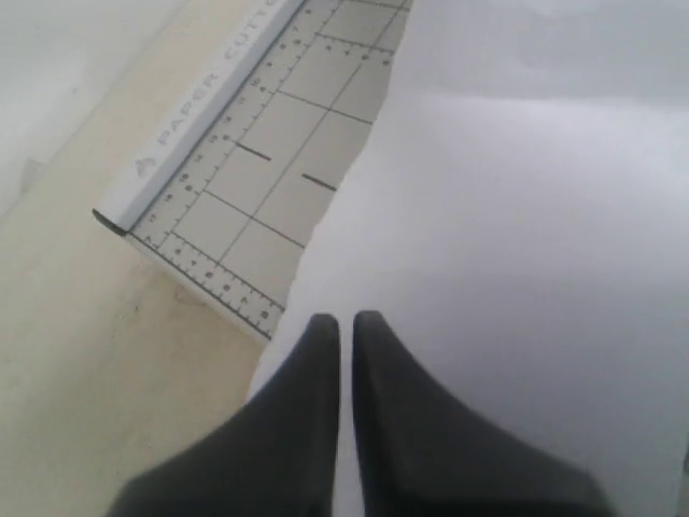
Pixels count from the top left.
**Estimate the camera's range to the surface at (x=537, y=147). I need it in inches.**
Around 6.0 inches.

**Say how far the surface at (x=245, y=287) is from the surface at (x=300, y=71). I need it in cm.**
Somewhere around 9.6 centimeters.

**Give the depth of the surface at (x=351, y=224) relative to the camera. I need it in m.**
The surface at (x=351, y=224) sits about 0.168 meters away.

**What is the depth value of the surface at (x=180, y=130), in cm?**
21.9 centimeters.

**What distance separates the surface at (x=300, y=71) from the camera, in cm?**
21.7 centimeters.

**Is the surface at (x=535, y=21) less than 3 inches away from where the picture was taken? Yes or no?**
No.

